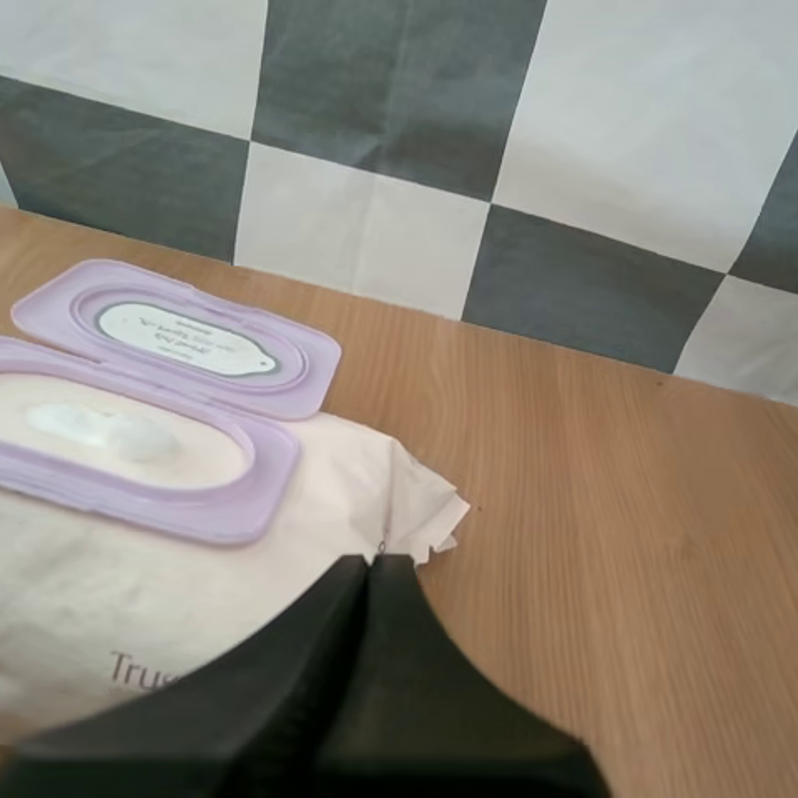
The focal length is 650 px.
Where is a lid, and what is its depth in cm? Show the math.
Position in the image: (142, 323)
Opposite edges: (39, 289), (326, 388)
Span in the image = √((326 - 39)² + (388 - 289)²) = 304 px
Real span ≈ 11.0 cm
Distance from the camera = focal length · real span / span in the image = 650 · 11.0 / 304 = 23.5 cm
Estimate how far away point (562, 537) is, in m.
0.302
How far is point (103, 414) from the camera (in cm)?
19.2
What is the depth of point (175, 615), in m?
0.154
